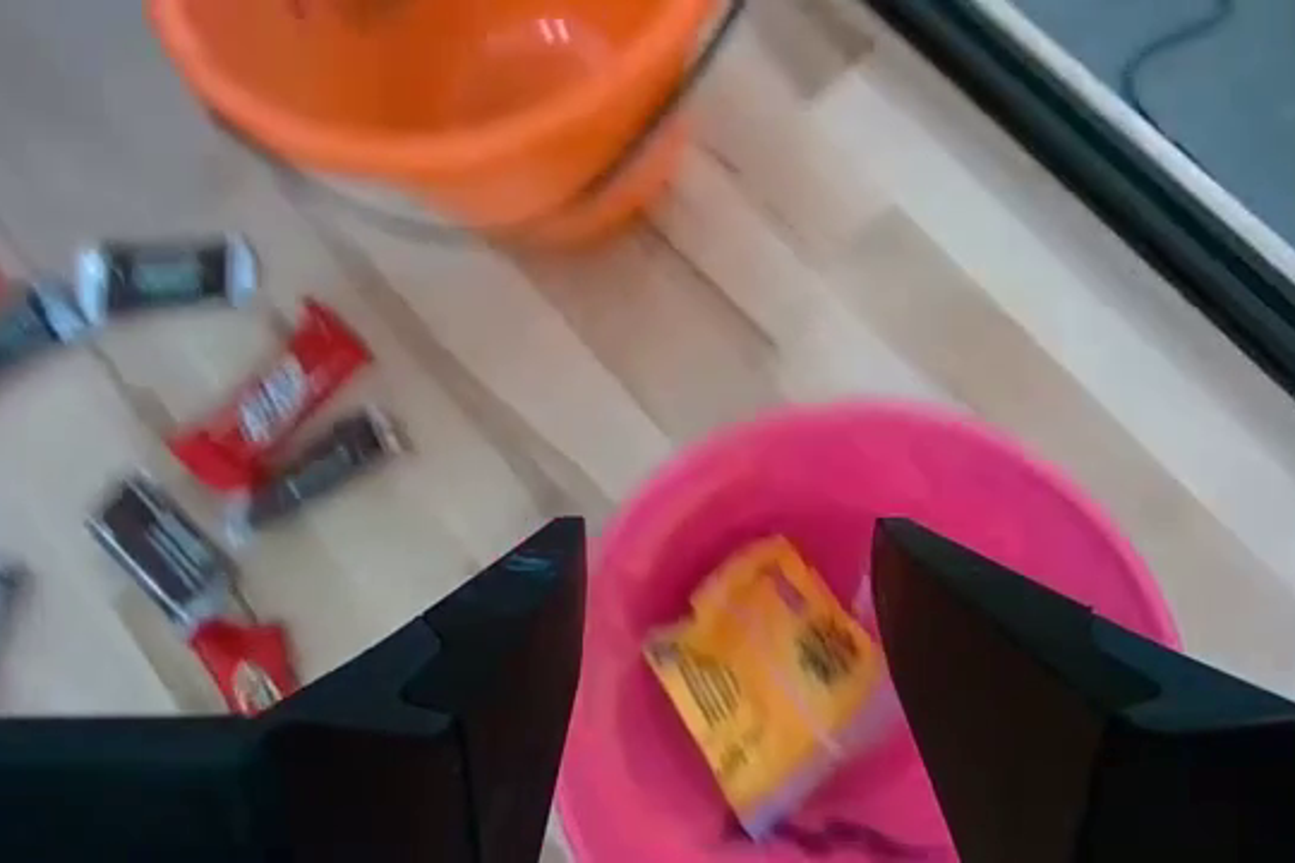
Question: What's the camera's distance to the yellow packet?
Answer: 0.269 m.

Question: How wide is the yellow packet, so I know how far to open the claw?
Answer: 0.070 m.

